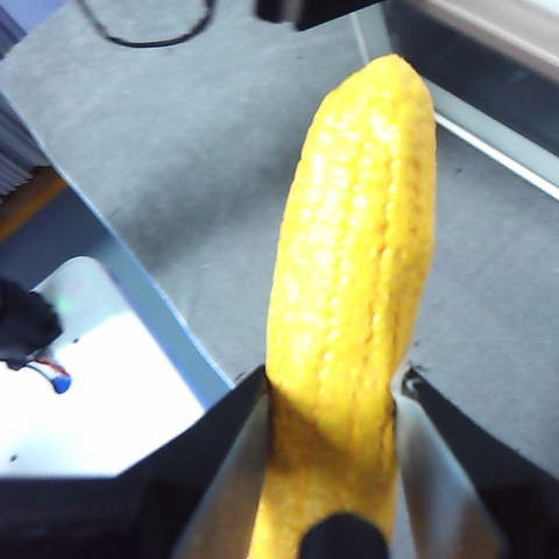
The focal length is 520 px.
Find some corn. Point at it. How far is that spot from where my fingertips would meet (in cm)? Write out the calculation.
Where the fingertips would meet: at (334, 379), depth ≈ 13.4 cm
Corn: at (358, 224), depth ≈ 11.0 cm
Forward = object depth − fingertip depth = 11.0 − 13.4 = -2.4 cm
Right of the fingertips ≈ 0.5 cm
Down from the fingertips ≈ -3.7 cm
Total distance = √(forward² + right² + down²) = √((-2.4)² + 0.5² + (-3.7)²) = 4.4 cm
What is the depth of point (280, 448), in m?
0.117
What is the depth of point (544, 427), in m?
0.350
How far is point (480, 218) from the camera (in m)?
0.419
